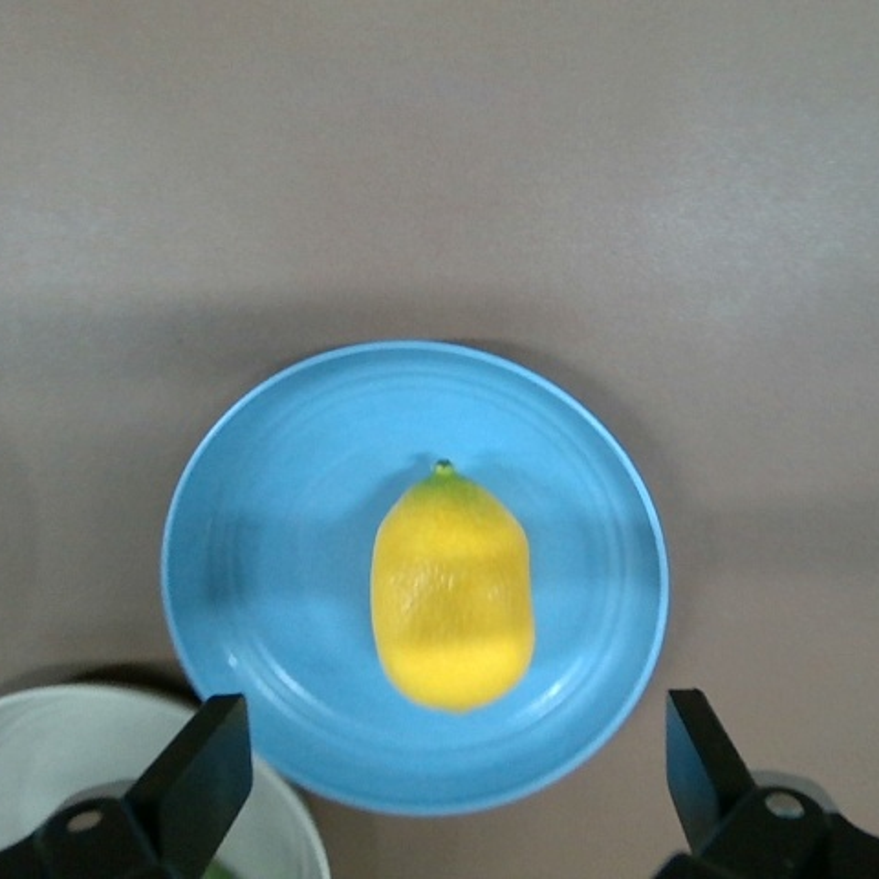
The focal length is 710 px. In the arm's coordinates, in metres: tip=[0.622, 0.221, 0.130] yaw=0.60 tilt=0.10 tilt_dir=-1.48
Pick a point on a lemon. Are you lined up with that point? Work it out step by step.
Lemon: at (451, 559)
Spot straight below the gripper: (482, 578)
Error right in the picture ≈ -0.010 m
Error up in the picture ≈ 0.007 m
Picture right, in the arm's axes = (cos(yaw), sin(yaw)) = (cos(0.60), sin(0.60)) = (0.825, 0.565)
Picture up, in the arm's axes = (-sin(yaw), cos(yaw)) = (-0.565, 0.825)
Move = error right · picture right + error up · picture up = -0.010 · (0.825, 0.565) + 0.007 · (-0.565, 0.825) = (-0.012, 0.000) m
New position = tip + move = (0.622, 0.221) + (-0.012, 0.000) = (0.610, 0.221) m
Length of the move = √((-0.012)² + 0.000²) = 0.012 m
Lined up (within 0.02 m)? 0.012 < 0.02, so yes
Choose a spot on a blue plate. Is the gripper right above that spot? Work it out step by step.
Blue plate: at (288, 489)
Spot straight below the gripper: (482, 578)
Error right in the picture ≈ -0.079 m
Error up in the picture ≈ 0.017 m
Picture right, in the arm's axes = (cos(yaw), sin(yaw)) = (cos(0.60), sin(0.60)) = (0.825, 0.565)
Picture up, in the arm's axes = (-sin(yaw), cos(yaw)) = (-0.565, 0.825)
Move = error right · picture right + error up · picture up = -0.079 · (0.825, 0.565) + 0.017 · (-0.565, 0.825) = (-0.075, -0.031) m
New position = tip + move = (0.622, 0.221) + (-0.075, -0.031) = (0.547, 0.190) m
Length of the move = √((-0.075)² + (-0.031)²) = 0.081 m
Lined up (within 0.02 m)? 0.081 ≥ 0.02, so no
